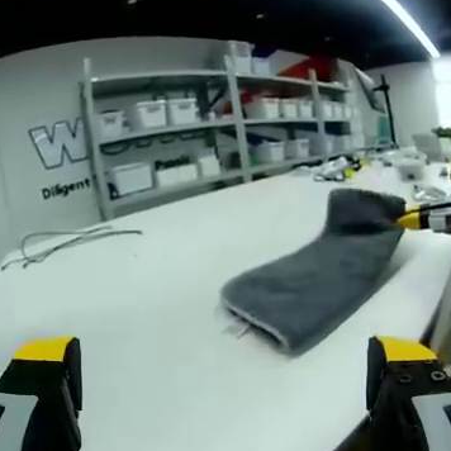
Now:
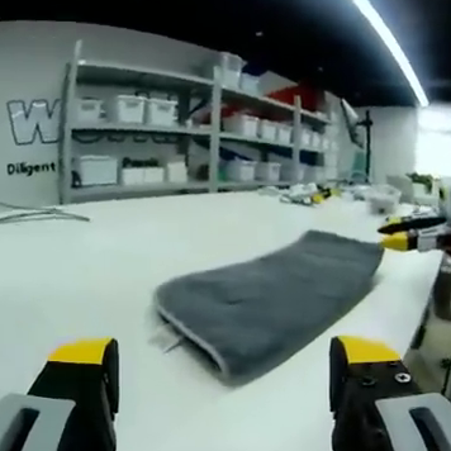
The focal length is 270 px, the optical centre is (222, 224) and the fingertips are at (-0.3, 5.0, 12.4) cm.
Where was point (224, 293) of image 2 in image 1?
[279, 283]
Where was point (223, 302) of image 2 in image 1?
[279, 291]
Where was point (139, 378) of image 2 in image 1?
[219, 362]
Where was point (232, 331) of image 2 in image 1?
[288, 313]
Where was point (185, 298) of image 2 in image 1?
[248, 293]
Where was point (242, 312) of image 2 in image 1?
[294, 297]
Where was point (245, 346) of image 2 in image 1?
[299, 323]
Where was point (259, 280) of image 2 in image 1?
[306, 269]
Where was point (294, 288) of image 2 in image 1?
[335, 270]
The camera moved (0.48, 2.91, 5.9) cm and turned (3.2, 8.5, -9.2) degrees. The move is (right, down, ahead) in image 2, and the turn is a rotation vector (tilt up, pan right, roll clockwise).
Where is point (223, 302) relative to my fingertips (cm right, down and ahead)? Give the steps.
Same point in image 1: (279, 291)
Lens distortion: small
Corrected for the turn = (279, 291) rotated by (-3.2, -8.5, 9.2) degrees = (226, 311)
Parallax in y = 311 - 302 = 9 px, too small to triangulate
Depth ≈ 28.5 cm
Right of the camera ≈ 0.1 cm
Down from the camera ≈ 8.5 cm
Offset = (right, down, depth) - fingertips = (0.1, 8.5, 28.5) - (-0.3, 5.0, 12.4) = (0.4, 3.5, 16.1) cm
Would closing now pinch that exact spot? no
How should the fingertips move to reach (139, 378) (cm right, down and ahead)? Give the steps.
Same point in image 1: (219, 362)
Lens distortion: too large to triangulate
Depth ≈ 19.1 cm
Right of the camera ≈ -6.9 cm
Down from the camera ≈ 12.9 cm
Offset = (right, down, depth) - fingertips = (-6.9, 12.9, 19.1) - (-0.3, 5.0, 12.4) = (-6.6, 7.9, 6.7) cm
Would closing now pinch that exact spot? no
